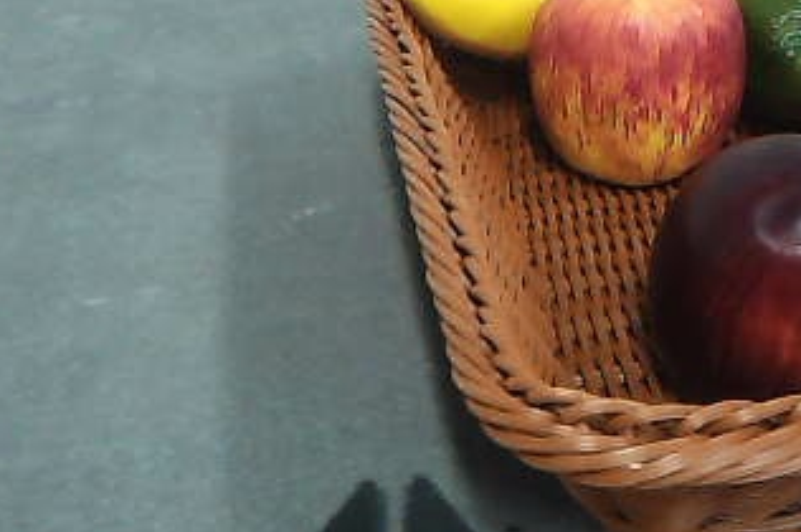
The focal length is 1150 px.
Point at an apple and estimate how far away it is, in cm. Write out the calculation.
Location: (640, 34)
Edges: (528, 67), (743, 67)
Apparent size = 743 - 528 = 215 px
True size ≈ 6.6 cm
Distance from the camera = focal length * true size / apparent size = 1150 * 6.6 / 215 = 35.3 cm
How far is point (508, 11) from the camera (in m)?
0.395
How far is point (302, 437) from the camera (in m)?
0.306
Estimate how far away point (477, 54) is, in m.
0.410
